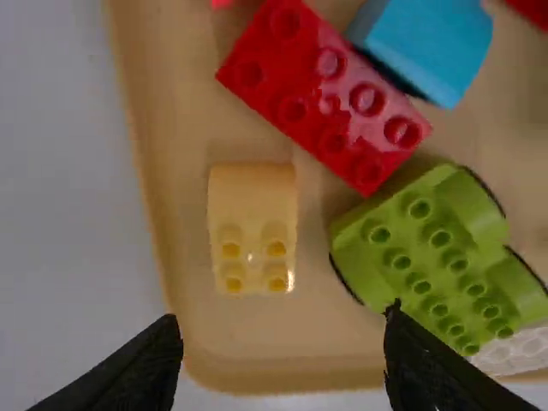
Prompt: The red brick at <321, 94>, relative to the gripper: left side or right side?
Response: right

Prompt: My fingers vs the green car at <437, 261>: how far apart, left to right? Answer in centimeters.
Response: right by 6.0

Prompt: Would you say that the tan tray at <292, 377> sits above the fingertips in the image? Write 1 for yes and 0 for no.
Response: 0

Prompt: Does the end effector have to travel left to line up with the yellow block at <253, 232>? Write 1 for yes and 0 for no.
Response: 1

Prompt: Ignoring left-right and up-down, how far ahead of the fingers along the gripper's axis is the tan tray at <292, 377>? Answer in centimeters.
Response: 5.5

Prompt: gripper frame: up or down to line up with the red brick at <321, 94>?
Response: up

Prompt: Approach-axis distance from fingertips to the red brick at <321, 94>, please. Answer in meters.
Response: 0.037

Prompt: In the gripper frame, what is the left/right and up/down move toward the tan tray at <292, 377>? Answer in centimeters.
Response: right by 0.6, down by 9.3

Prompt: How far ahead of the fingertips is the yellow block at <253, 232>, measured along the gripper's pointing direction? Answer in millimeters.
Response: 40

